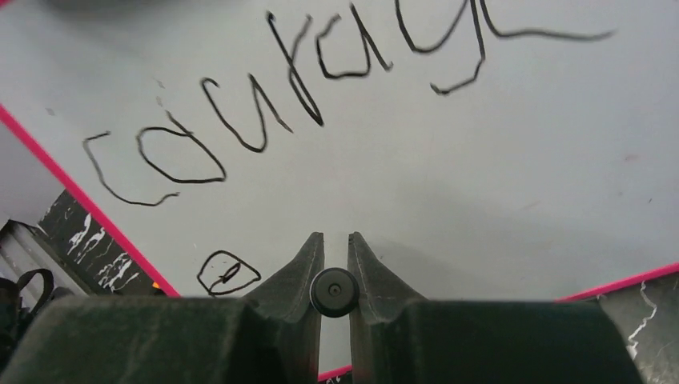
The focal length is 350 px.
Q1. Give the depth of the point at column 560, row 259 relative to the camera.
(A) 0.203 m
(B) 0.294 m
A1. A

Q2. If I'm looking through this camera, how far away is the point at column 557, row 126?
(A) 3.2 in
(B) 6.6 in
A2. B

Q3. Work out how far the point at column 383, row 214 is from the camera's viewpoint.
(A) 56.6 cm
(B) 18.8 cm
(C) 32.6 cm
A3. B

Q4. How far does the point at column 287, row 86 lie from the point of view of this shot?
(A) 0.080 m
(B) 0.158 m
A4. B

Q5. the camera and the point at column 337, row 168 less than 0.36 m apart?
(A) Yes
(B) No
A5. A

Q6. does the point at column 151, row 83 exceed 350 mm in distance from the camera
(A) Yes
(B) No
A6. B

